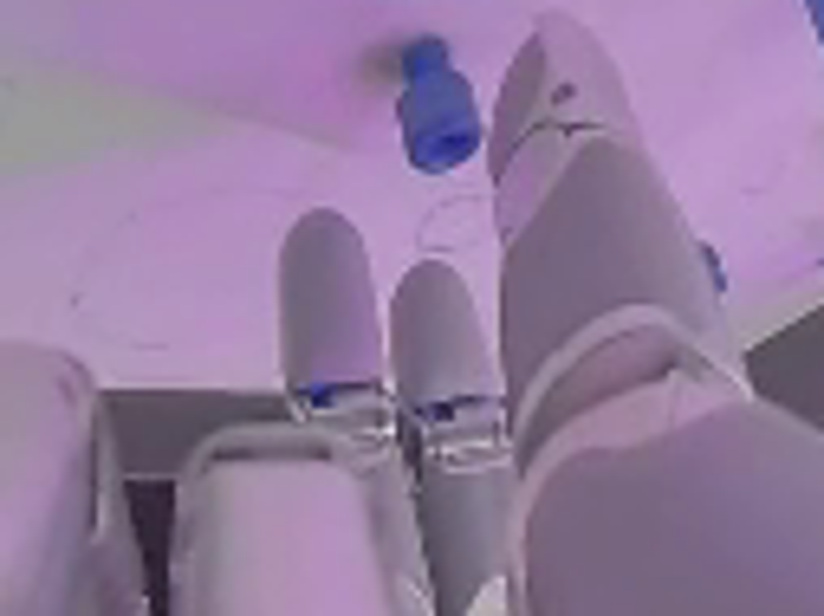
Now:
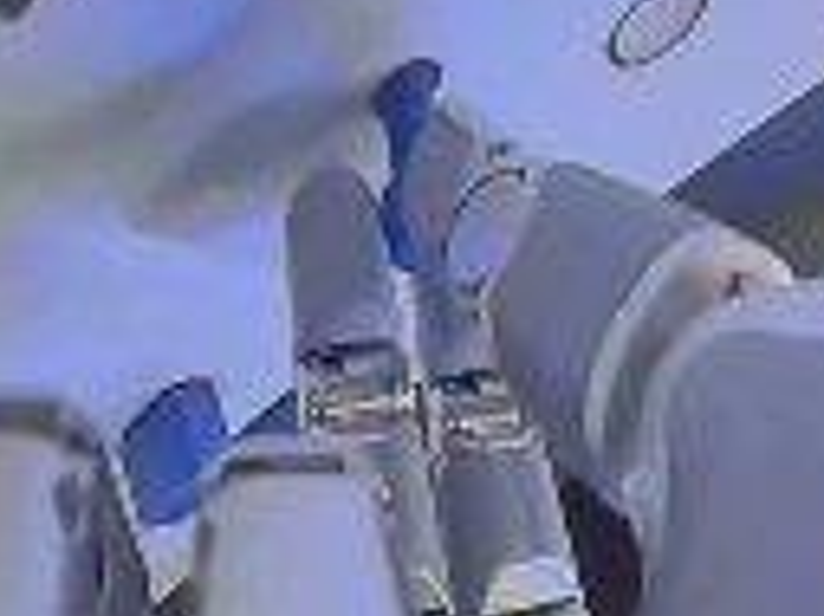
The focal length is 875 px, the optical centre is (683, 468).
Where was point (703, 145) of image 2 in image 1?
out of view
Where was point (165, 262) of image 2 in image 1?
out of view
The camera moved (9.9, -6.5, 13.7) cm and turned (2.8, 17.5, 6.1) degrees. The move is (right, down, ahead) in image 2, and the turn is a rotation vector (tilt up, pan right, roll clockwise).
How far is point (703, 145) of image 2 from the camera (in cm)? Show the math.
In image 1: out of view, so can't triangulate
Depth ≈ 24.3 cm
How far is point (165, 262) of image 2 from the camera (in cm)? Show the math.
In image 1: out of view, so can't triangulate
Depth ≈ 13.3 cm
